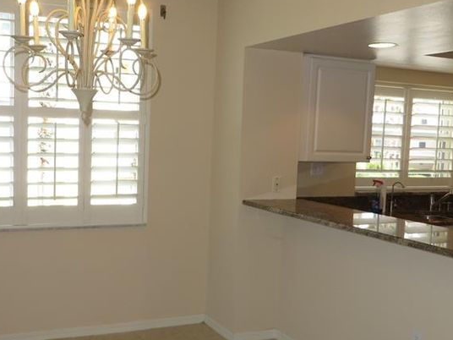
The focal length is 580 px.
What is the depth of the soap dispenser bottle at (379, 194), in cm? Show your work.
Opposite edges: (379, 179), (380, 213)
Real size: about 28.5 cm
Apparent size = sqrt((380 - 379)^2 + (213 - 179)^2) = 34 px
Distance from the camera = focal length * real size / apparent size = 580 * 28.5 / 34 = 486.2 cm
